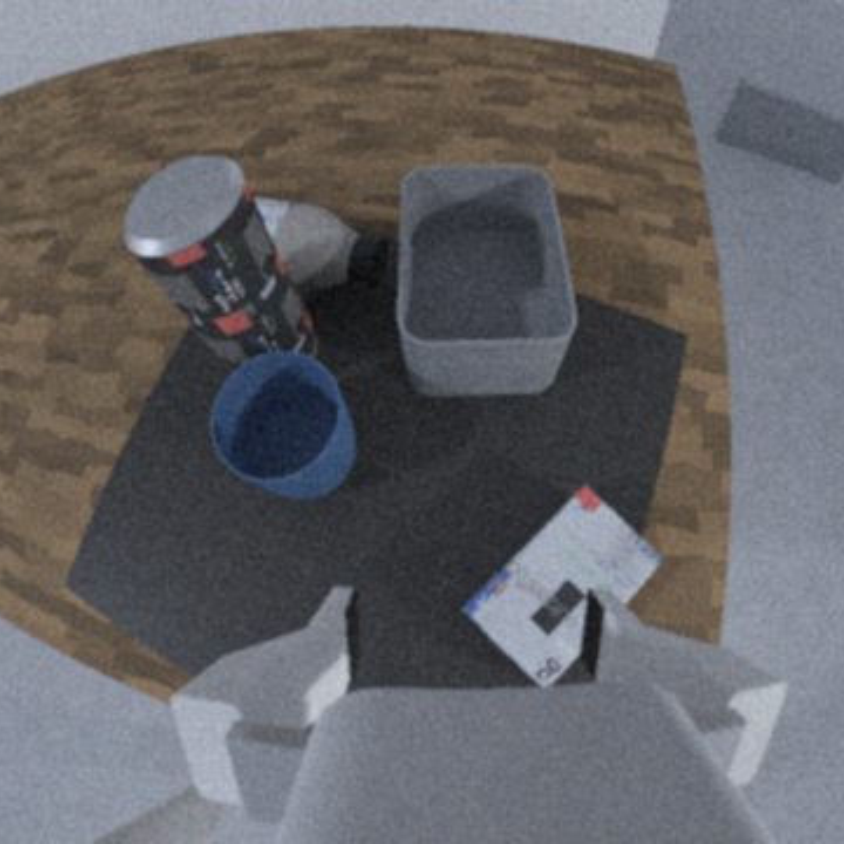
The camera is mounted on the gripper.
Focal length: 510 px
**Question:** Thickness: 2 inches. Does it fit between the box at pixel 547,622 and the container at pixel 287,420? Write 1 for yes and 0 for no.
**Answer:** 1

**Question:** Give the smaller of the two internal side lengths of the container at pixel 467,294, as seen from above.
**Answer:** approximately 3 inches

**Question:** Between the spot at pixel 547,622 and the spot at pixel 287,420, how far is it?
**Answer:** approximately 7 inches

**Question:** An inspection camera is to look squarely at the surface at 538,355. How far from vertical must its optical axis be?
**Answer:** approximately 90°

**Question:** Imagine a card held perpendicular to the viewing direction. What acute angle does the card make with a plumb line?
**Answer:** approximately 70°

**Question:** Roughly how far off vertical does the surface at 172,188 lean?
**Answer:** approximately 90°

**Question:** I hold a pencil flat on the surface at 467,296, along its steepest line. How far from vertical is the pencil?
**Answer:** approximately 90°

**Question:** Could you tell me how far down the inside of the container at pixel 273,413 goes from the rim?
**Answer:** approximately 2 inches

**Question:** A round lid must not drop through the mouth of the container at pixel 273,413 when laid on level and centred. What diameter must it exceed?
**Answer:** approximately 2 inches

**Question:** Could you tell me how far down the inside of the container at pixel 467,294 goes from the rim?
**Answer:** approximately 2 inches

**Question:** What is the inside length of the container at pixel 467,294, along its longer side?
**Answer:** approximately 4 inches

